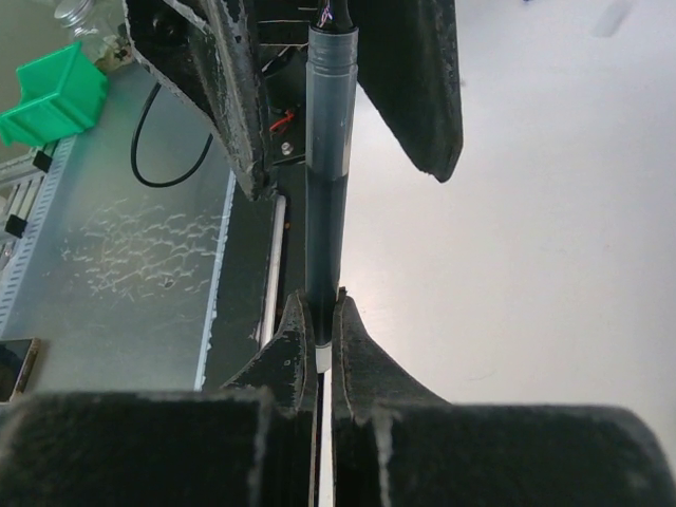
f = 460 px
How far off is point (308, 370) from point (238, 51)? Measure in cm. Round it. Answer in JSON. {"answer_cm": 6}
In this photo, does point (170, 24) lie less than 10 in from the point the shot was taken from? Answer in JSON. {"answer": true}
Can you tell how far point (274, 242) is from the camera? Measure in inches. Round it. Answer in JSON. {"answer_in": 19}
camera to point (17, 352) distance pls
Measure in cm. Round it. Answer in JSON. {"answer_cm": 53}
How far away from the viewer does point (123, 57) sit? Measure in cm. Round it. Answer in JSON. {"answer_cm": 77}
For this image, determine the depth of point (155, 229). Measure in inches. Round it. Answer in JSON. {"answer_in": 22}
